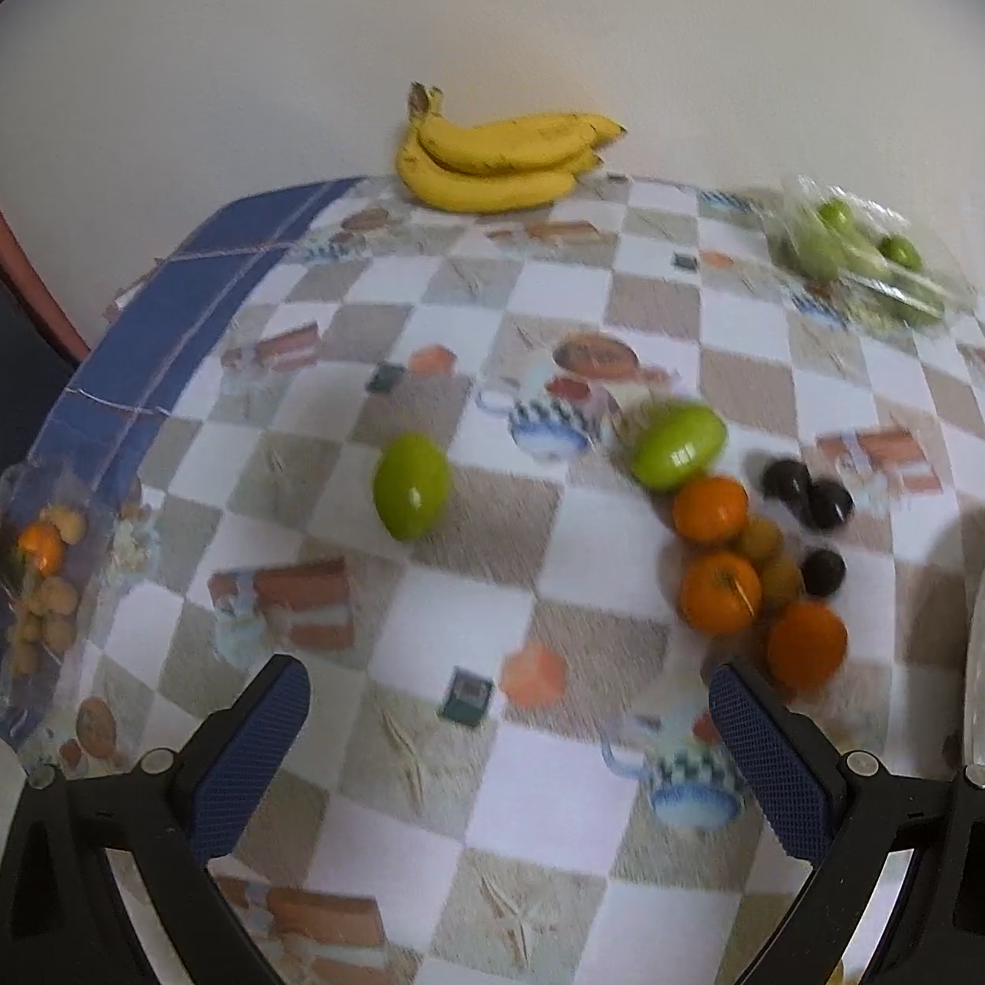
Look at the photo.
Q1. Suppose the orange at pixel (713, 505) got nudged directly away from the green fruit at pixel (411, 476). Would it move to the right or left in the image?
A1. right

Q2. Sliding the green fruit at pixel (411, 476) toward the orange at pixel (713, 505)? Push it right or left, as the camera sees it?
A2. right

